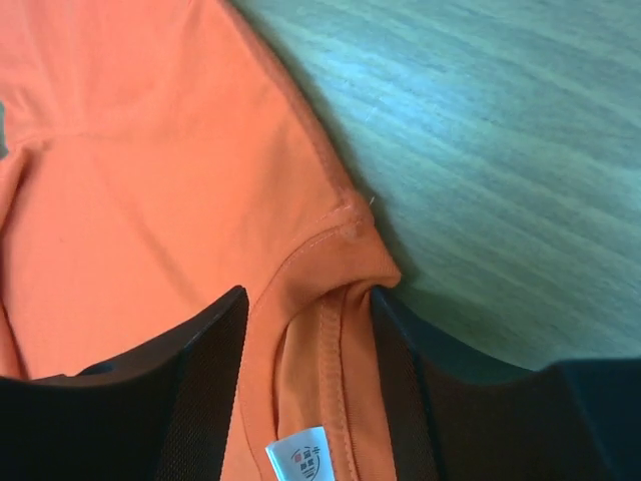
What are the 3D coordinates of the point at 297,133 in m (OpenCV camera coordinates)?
(-0.009, -0.041, 0.148)

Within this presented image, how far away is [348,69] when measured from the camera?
14.1cm

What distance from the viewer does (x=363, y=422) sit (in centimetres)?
15.5

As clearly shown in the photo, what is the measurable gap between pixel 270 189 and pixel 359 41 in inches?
2.54

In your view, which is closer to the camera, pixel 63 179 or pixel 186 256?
pixel 186 256

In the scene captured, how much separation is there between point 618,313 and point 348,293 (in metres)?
0.084

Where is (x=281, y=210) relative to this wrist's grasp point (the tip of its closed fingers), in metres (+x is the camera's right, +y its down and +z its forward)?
(-0.011, -0.032, 0.011)

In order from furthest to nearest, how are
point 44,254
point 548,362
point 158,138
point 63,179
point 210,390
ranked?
1. point 44,254
2. point 63,179
3. point 158,138
4. point 548,362
5. point 210,390

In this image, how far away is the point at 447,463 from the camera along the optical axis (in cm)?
6.6

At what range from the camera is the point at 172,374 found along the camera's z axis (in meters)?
0.079

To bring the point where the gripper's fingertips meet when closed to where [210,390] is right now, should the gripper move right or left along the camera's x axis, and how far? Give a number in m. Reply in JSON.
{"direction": "left", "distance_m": 0.024}

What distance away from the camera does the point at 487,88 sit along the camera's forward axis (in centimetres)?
11.9

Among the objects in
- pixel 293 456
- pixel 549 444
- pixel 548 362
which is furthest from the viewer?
pixel 293 456

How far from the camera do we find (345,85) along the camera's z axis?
14.2cm

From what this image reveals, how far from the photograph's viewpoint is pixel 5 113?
279 millimetres

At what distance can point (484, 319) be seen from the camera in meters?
0.133

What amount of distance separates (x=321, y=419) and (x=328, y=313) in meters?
0.045

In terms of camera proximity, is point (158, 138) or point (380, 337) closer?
point (380, 337)

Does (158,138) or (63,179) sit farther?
(63,179)

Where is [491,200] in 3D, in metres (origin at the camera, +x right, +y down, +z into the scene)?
(0.053, -0.013, 0.125)

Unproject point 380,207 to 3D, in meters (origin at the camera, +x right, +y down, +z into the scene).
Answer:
(0.021, -0.013, 0.145)

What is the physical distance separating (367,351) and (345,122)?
8.6 centimetres

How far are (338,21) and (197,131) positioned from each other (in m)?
0.080

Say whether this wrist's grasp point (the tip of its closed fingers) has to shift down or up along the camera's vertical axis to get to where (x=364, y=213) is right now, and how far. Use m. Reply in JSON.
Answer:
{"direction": "up", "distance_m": 0.030}

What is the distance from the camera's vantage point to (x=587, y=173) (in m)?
0.110

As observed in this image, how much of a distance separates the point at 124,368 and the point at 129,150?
0.164m

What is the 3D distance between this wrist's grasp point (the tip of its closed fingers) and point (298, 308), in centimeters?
1.1
